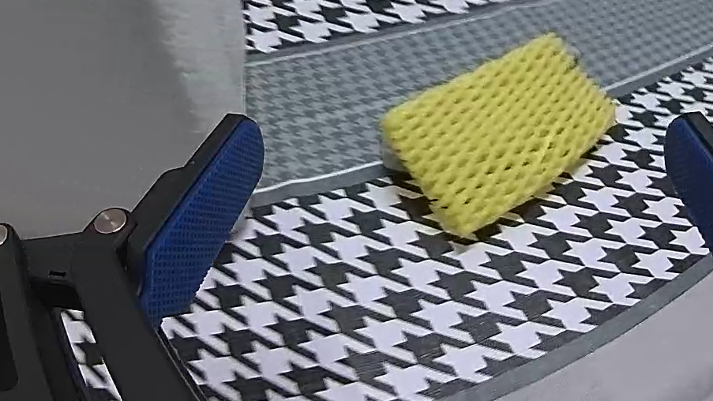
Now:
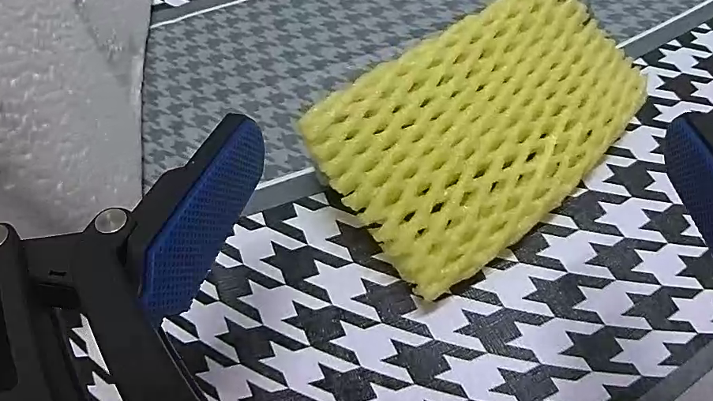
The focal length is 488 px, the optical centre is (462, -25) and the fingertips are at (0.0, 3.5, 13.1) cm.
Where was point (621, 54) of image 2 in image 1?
[599, 92]
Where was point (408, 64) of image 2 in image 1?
[454, 86]
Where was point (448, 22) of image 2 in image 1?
[476, 67]
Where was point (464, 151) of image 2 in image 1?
[488, 142]
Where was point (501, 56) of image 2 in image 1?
[514, 85]
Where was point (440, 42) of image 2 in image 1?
[475, 74]
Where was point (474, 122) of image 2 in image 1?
[495, 125]
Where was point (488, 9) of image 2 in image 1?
[505, 56]
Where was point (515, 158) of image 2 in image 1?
[522, 149]
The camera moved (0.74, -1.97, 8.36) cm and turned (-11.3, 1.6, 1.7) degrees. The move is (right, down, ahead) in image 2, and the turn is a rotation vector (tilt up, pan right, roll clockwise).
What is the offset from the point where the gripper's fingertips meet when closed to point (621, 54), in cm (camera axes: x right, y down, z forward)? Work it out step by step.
Same point in image 1: (599, 92)
Lens distortion: small
Without the rotation = (599, 92) rotated by (11.3, -1.6, -1.7) degrees = (583, -11)
Disparity in y = -11 − 54 = -65 px
Pixels from centre = -11 − (-25) = 14 px
Depth = (focal length × move down − pixels from centre × move ahead) / disparity = (488 × (-1.97) − 14 × 8.36) / (-65) = (-961.36 − 117.04) / (-65) = -1078.4 / (-65) = 16.6 cm
Right of the camera ≈ 5.6 cm
Down from the camera ≈ 2.8 cm
From the fingertips = (right, down, depth) − fingertips = (5.6, 2.8, 16.6) − (0.0, 3.5, 13.1) = (5.6, -0.7, 3.5) cm
Between the fingers? no
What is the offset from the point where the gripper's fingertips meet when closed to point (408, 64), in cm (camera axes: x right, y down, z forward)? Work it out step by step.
Same point in image 1: (454, 86)
Lens distortion: small
Without the rotation = (454, 86) rotated by (11.3, -1.6, -1.7) degrees = (442, -12)
Disparity in y = -12 − 64 = -76 px
Pixels from centre = -12 − (-25) = 13 px
Depth = (focal length × move down − pixels from centre × move ahead) / disparity = (488 × (-1.97) − 13 × 8.36) / (-76) = (-961.36 − 108.68) / (-76) = -1070.04 / (-76) = 14.1 cm
Right of the camera = (x − centre x) × depth / focal length = (408 − 462) × 14.1 / 488 = -1.6 cm
Down from the camera = (y − centre y) × depth / focal length = (64 − (-25)) × 14.1 / 488 = 2.6 cm
From the fingertips = (right, down, depth) − fingertips = (-1.6, 2.6, 14.1) − (0.0, 3.5, 13.1) = (-1.6, -0.9, 1.0) cm
Between the fingers? maybe
